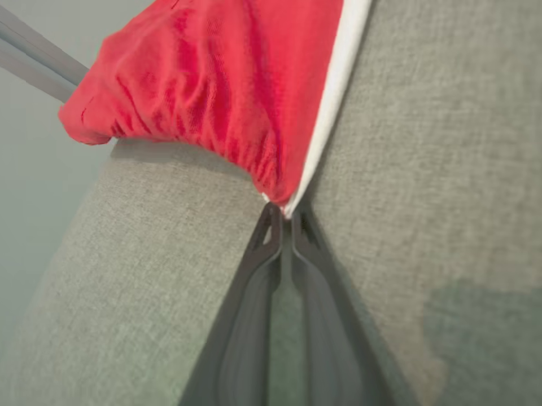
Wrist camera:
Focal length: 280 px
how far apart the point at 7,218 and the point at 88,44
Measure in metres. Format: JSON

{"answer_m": 0.300}

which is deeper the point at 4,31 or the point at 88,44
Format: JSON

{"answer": "point at 88,44"}

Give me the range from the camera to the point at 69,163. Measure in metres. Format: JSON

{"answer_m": 0.451}

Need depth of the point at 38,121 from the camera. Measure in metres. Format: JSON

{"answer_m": 0.407}

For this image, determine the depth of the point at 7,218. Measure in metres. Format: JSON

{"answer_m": 0.405}

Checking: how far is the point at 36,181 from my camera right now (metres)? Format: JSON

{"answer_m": 0.423}

